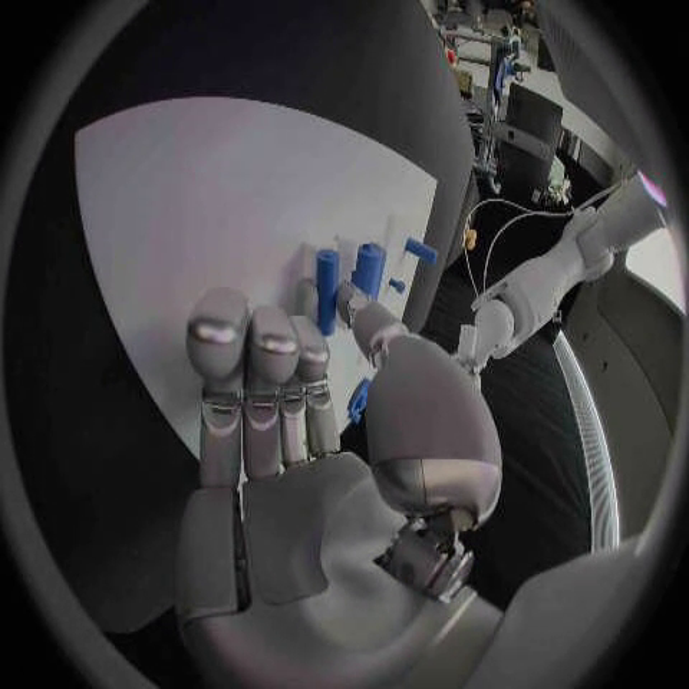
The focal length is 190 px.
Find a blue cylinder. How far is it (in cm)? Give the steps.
Pixel: (366, 276)
Edges: (356, 267), (382, 272)
Size in the image = sqrt((382 - 356)^2 + (272 - 267)^2) = 26 px
Real size ≈ 2.1 cm
Depth = focal length * real size / size in the image = 190 * 2.1 / 26 = 15.3 cm
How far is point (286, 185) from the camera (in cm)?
9.3
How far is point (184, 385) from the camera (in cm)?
9.3
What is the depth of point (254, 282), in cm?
10.6
